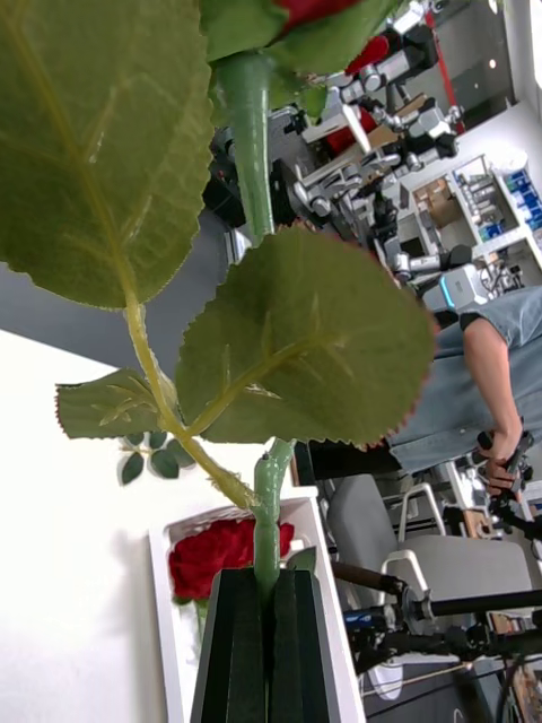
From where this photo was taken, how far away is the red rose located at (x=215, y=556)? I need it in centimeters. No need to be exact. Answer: Somewhere near 52 centimeters.
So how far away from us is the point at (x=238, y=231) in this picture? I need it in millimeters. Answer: Approximately 2852 millimeters.
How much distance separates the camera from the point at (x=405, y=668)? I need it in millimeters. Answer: 2738 millimeters, roughly.
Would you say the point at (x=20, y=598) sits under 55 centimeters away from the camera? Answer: yes
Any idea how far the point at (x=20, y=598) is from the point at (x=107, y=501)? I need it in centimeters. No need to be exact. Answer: 13 centimeters
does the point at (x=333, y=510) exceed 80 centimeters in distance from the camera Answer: yes
